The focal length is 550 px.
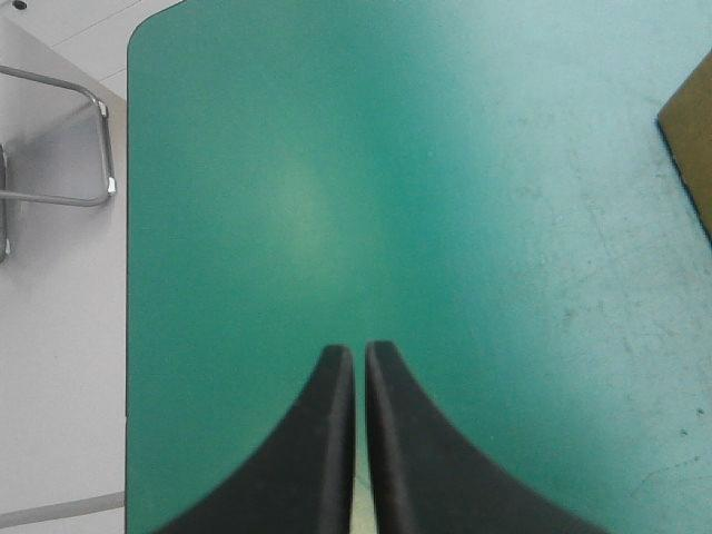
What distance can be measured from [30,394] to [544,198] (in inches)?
57.63

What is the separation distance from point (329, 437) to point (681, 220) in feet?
0.890

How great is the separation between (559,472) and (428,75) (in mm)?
247

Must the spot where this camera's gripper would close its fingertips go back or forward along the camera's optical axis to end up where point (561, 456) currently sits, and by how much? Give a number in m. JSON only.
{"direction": "forward", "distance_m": 0.156}

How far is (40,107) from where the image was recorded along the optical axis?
1.653 m

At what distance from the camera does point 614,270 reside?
0.291 m

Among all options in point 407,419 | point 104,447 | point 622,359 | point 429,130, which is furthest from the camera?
point 104,447

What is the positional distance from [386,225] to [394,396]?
0.844ft

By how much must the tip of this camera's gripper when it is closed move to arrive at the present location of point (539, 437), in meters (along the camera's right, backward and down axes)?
(0.093, -0.162, 0.069)

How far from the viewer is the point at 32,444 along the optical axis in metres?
1.339

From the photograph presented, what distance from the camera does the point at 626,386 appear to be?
274mm

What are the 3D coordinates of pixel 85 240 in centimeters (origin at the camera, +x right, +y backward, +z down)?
(-70.0, -145.5, 0.3)

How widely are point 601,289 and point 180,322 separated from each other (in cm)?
26.8

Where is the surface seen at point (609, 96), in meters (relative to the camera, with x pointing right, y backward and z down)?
(0.147, -0.318, -0.082)

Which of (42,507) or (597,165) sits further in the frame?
(42,507)

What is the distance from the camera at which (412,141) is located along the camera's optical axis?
356 mm

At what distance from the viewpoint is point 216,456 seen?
13.59 inches

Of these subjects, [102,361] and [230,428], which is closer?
[230,428]

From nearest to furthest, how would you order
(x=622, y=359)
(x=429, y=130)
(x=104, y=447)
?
(x=622, y=359)
(x=429, y=130)
(x=104, y=447)

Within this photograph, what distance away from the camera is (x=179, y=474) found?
0.351 meters

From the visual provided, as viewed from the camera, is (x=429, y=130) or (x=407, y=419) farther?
(x=429, y=130)

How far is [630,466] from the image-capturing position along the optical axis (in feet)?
0.867

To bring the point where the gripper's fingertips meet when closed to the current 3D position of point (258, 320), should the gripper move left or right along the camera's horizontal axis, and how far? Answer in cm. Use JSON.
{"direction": "left", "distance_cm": 6.3}

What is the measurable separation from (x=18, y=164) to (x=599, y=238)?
1734mm

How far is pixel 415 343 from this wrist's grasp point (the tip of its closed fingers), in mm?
203

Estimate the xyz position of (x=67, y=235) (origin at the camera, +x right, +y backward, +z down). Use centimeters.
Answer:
(-76.2, -148.5, -1.1)

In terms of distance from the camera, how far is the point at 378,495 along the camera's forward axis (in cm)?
9.6
